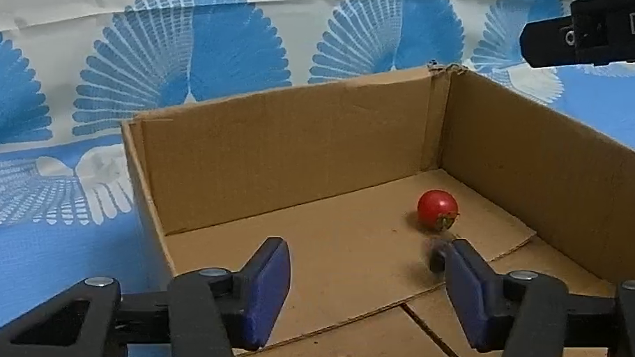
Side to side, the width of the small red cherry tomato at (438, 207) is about 3.5 centimetres.
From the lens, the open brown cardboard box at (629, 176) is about 32.1 centimetres away.
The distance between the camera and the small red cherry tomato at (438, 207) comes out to 39.7 centimetres.
